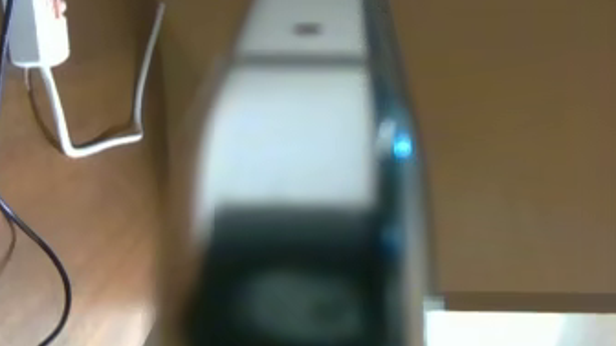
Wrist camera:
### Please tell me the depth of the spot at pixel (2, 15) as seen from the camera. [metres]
Depth: 0.462 m.

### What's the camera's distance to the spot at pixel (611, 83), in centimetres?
Maybe 87.1 cm.

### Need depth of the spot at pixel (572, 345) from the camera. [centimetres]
Looks like 285.6 cm.

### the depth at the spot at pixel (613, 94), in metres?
Maybe 0.875 m.

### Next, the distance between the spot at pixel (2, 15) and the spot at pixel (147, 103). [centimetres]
About 36.2 cm apart.

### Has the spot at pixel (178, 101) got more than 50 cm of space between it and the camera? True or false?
true

